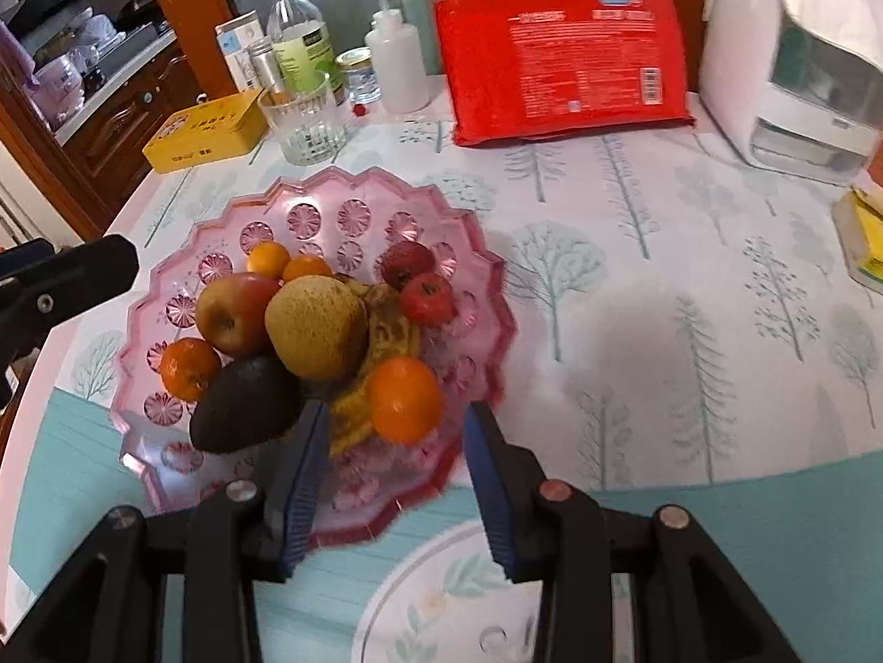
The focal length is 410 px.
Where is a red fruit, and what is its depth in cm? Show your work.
Location: (426, 300)
Endpoints: (399, 306), (453, 295)
Size in the image = √((453 − 399)² + (306 − 295)²) = 55 px
True size ≈ 3.3 cm
Depth = focal length × true size / size in the image = 410 × 3.3 / 55 = 24.6 cm
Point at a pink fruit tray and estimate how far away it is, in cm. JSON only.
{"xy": [344, 217], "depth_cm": 32.2}
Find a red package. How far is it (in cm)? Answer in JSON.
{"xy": [535, 61], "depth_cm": 32.7}
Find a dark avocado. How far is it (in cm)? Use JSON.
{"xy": [250, 404], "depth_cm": 23.4}
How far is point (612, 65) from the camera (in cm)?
32.4
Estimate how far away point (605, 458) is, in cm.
22.5
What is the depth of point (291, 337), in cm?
23.7
